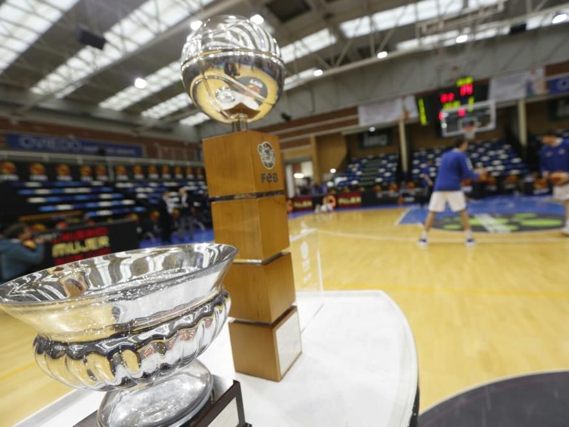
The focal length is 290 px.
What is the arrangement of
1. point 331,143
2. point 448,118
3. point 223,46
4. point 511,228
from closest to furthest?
point 223,46
point 511,228
point 448,118
point 331,143

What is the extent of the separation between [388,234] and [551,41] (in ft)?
38.2

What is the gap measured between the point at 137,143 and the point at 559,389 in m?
16.3

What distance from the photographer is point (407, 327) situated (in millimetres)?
791

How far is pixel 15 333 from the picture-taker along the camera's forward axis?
8.07ft

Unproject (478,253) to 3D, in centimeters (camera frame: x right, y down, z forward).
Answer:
(216, 44, 308)

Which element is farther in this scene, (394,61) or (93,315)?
(394,61)

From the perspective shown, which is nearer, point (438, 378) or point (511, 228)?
point (438, 378)

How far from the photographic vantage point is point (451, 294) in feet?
6.91

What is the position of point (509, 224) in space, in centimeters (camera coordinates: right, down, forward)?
(361, 18, 444)

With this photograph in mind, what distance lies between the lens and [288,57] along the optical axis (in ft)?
37.0

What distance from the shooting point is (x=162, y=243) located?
21.5ft

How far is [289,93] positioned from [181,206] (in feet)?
34.8

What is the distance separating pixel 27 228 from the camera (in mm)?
3215

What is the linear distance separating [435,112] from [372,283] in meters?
9.54

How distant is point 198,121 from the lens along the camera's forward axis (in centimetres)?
1747

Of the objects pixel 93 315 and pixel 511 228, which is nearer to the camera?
pixel 93 315

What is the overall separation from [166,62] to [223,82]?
1138 cm

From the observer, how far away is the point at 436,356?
137 centimetres

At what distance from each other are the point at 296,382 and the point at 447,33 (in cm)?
1301

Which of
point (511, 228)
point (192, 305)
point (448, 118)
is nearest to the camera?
point (192, 305)

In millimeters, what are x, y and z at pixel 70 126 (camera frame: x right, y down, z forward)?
(-8803, -3581, 12179)

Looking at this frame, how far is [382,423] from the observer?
484 millimetres
